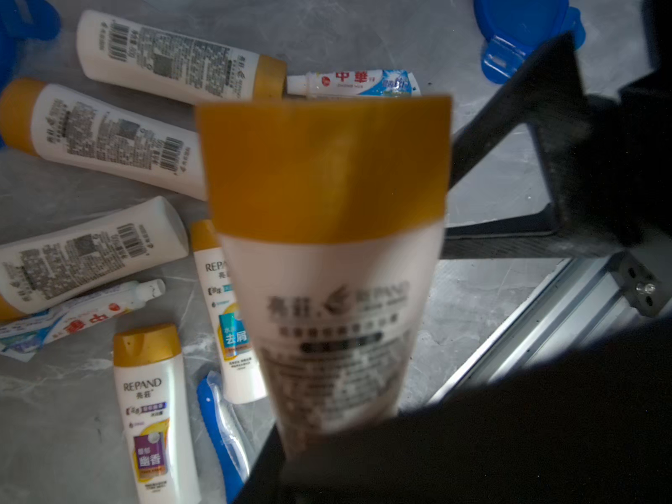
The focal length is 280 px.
1. What's the range from the camera to the point at (279,93) (meters)?
0.187
2. distance the point at (57,19) and the point at (279,93)
In meters, please.
0.144
3. Depth reading at the point at (80,358) (meters)?
0.197
4. Give the depth of the point at (104,313) relative to the camera. In meters, please.
0.184
5. Give the depth of the point at (222,367) relative to the camera. In meters, please.
0.193
6. How far off is the point at (9,184) from whoever took this picture (meters)?
0.183
